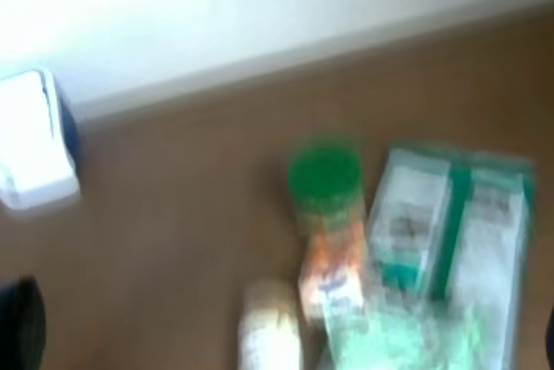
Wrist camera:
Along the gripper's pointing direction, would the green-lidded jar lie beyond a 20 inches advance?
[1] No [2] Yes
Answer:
1
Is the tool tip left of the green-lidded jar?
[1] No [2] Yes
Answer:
2
